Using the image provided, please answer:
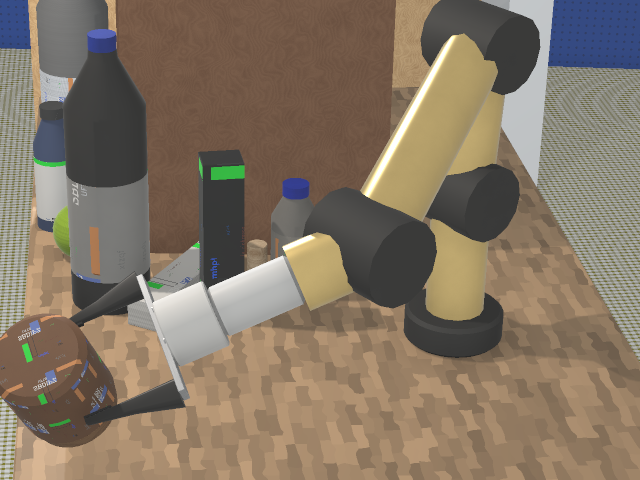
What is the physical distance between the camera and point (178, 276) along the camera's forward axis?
181.2cm

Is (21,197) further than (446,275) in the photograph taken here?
Yes

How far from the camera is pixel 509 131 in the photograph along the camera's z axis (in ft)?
13.934

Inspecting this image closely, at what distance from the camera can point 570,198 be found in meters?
4.300

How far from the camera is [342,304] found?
183.3 cm

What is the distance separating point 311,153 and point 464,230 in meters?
0.284

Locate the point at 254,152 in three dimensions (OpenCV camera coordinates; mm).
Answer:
(-75, -101, 1879)

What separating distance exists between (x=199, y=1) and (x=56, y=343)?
0.545 metres

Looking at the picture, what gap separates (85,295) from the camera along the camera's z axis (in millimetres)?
1796

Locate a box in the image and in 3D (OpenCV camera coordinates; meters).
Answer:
(221, 215), at (-0.105, -0.026, 1.735)

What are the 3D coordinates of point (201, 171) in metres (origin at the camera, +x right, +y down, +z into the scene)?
(-0.125, -0.072, 1.718)

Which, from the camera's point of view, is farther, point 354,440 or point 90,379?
point 354,440

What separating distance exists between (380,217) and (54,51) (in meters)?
0.741

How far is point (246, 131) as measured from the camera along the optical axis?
6.127 ft

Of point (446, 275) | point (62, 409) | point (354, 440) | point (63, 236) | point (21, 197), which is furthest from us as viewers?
point (21, 197)

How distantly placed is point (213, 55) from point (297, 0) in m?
0.114

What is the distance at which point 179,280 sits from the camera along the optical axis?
180.4 cm

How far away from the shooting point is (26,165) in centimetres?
441.1
